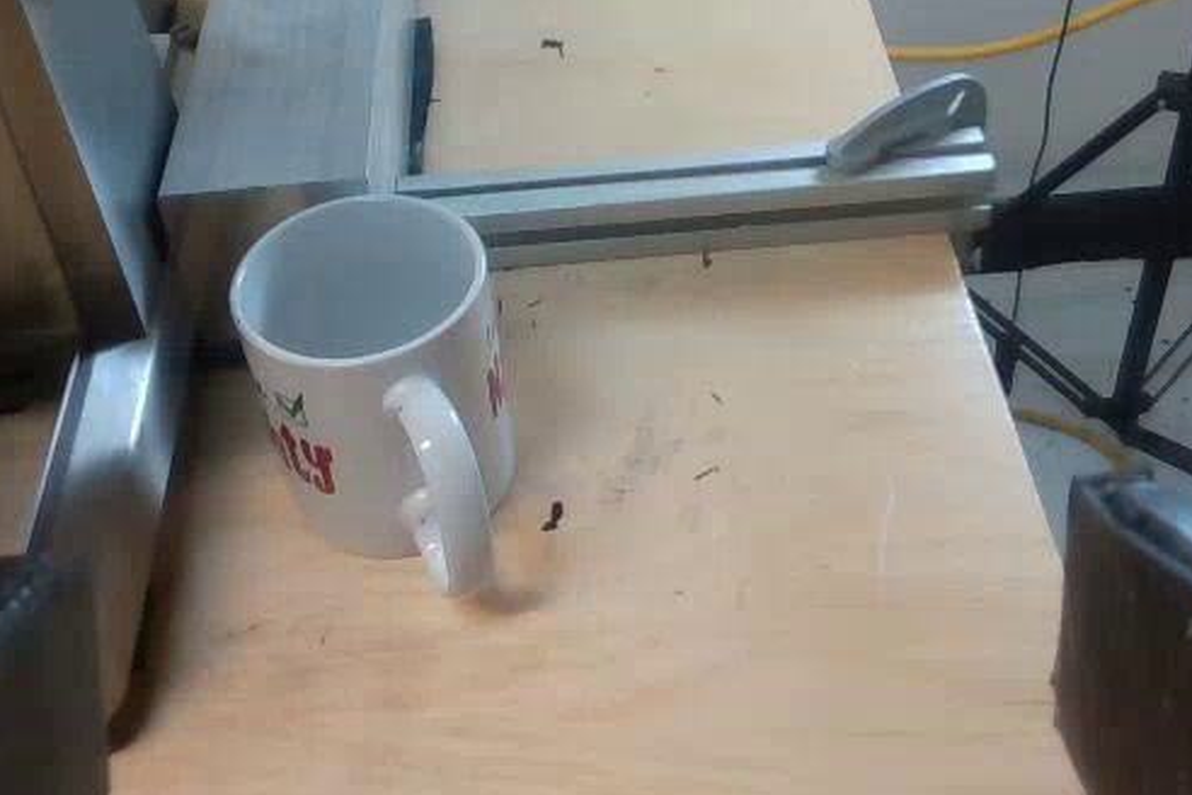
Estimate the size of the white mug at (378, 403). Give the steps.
Actual span ≈ 12.0 cm
Edges: (344, 199), (403, 553)
Span in the image = √((403 - 344)² + (553 - 199)²) = 359 px
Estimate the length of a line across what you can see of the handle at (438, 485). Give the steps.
Actual span ≈ 6.9 cm
Edges: (411, 376), (465, 593)
Span in the image = √((465 - 411)² + (593 - 376)²) = 224 px
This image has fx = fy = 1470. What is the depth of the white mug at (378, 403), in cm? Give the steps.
Distance from the camera = focal length · actual span / span in the image = 1470 · 12.0 / 359 = 49.1 cm
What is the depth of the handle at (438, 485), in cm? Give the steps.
Distance from the camera = focal length · actual span / span in the image = 1470 · 6.9 / 224 = 45.3 cm
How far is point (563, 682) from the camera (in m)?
0.458
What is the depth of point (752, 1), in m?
0.755
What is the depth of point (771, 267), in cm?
59.4
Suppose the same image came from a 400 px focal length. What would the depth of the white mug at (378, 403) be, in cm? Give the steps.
Distance from the camera = focal length · actual span / span in the image = 400 · 12.0 / 359 = 13.4 cm
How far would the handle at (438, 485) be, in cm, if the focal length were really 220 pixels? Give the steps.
Distance from the camera = focal length · actual span / span in the image = 220 · 6.9 / 224 = 6.8 cm
